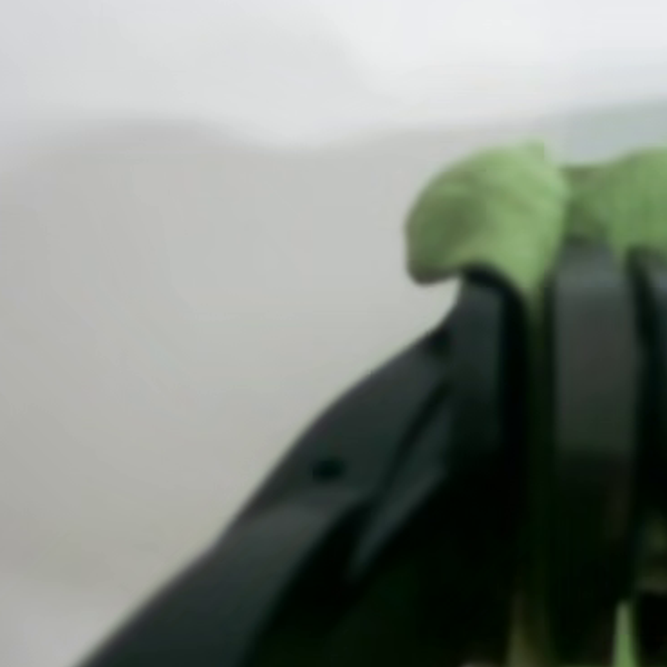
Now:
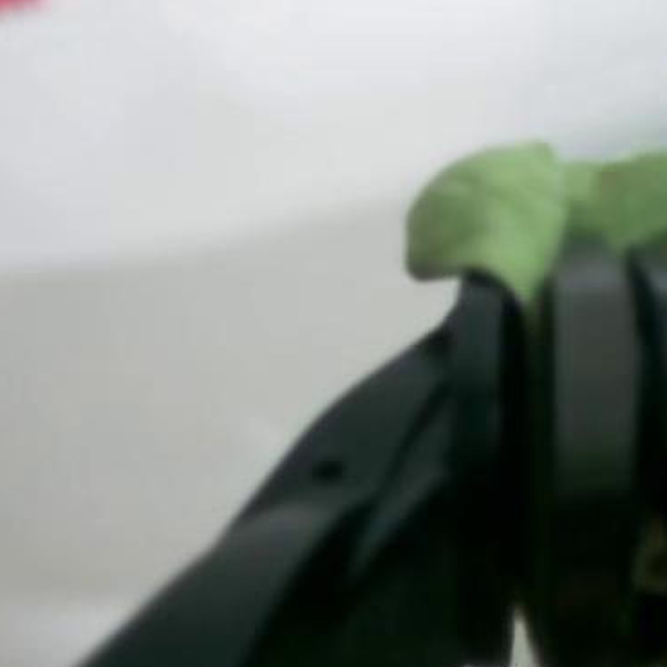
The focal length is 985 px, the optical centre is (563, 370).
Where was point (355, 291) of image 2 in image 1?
[440, 153]
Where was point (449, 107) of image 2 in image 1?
out of view
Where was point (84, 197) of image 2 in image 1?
out of view
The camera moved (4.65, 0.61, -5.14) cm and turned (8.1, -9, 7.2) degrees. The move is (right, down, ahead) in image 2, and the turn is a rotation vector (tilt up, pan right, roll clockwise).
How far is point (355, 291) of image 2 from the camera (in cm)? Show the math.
Same point in image 1: (440, 153)
Lens distortion: small
Corrected for the turn = (440, 153) rotated by (-8.1, 9, -7.2) degrees = (579, 304)
Parallax in x = 579 − 355 = 224 px
Pixels from centre = 579 − 563 = 16 px
Depth = (focal length × move right − pixels from centre × move ahead) / parallax = (985 × 4.65 − 16 × (-5.14)) / 224 = (4580.25 − (-82.24)) / 224 = 4662.49 / 224 = 20.8 cm
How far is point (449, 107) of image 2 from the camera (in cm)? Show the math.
Same point in image 1: out of view, so can't triangulate
Depth ≈ 20.4 cm
